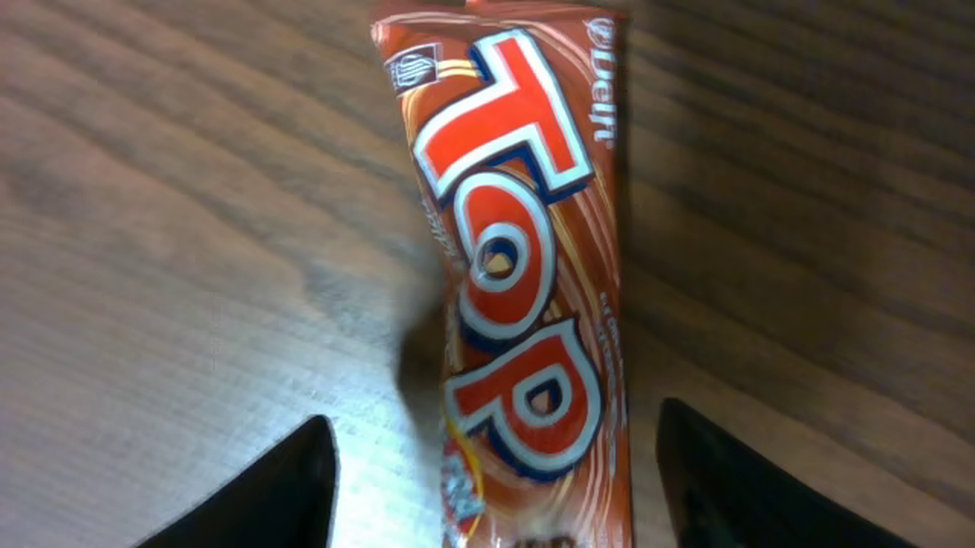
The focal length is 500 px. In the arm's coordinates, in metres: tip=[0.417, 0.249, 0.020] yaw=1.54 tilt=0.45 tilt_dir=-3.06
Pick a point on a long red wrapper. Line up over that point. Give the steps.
Long red wrapper: at (498, 66)
Spot straight below the gripper: (482, 448)
Offset right in the image ≈ 0.003 m
Offset up in the image ≈ 0.073 m
Image right, in the arm's axes = (cos(yaw), sin(yaw)) = (cos(1.54), sin(1.54)) = (0.031, 1.000)
Image up, in the arm's axes = (-sin(yaw), cos(yaw)) = (-1.000, 0.031)
Move = offset right * image right + offset up * image up = 0.003 * (0.031, 1.000) + 0.073 * (-1.000, 0.031) = (-0.073, 0.005) m
Goal = tip + move = (0.417, 0.249) + (-0.073, 0.005) = (0.344, 0.254) m
Distance to move = sqrt((-0.073)^2 + 0.005^2) = 0.073 m
Lined up before the move (within 0.02 m)? 0.073 >= 0.02, so no
